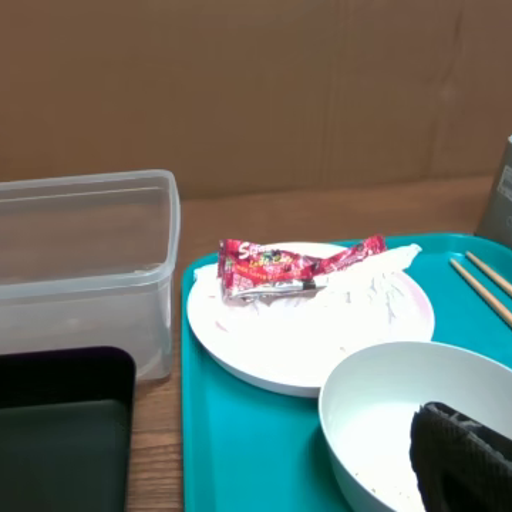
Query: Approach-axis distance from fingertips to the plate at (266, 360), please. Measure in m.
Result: roughly 0.182 m
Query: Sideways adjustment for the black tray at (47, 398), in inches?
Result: 3.9 in to the left
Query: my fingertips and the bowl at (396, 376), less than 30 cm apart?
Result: yes
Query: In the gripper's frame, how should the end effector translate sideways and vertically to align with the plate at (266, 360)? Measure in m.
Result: 0.050 m to the right, 0.130 m down
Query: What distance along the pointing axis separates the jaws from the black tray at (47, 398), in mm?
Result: roughly 169 mm
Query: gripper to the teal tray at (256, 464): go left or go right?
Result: right
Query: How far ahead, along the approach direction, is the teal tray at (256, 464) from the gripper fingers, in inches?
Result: roughly 4.6 in
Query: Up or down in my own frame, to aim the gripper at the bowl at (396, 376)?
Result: down
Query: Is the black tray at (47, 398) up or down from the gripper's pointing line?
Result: down
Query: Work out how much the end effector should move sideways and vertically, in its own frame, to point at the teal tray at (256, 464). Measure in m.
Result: 0.037 m to the right, 0.154 m down
